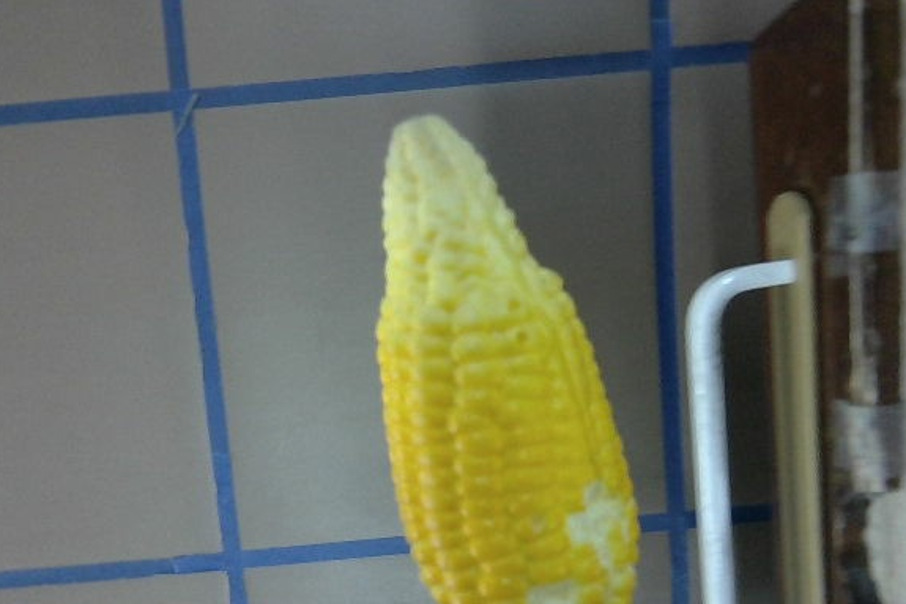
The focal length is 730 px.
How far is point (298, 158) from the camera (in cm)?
39.1
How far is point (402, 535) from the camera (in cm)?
41.9
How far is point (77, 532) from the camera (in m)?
0.421
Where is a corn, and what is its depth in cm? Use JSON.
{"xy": [509, 467], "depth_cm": 12.3}
